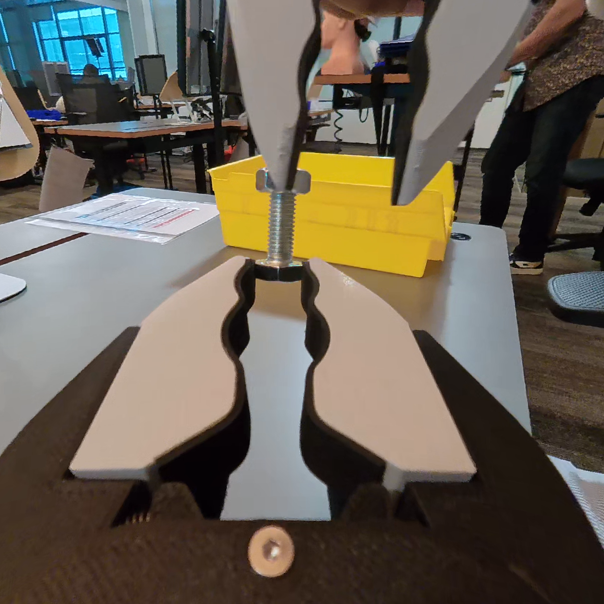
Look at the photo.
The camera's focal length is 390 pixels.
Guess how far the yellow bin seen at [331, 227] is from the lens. 454 millimeters
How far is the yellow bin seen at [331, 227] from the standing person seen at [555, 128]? 1833 millimeters
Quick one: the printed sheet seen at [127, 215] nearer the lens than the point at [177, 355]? no
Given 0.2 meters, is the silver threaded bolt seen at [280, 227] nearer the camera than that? yes
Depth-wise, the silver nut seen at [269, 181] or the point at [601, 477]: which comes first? the silver nut seen at [269, 181]
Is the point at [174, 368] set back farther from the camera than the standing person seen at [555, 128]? no
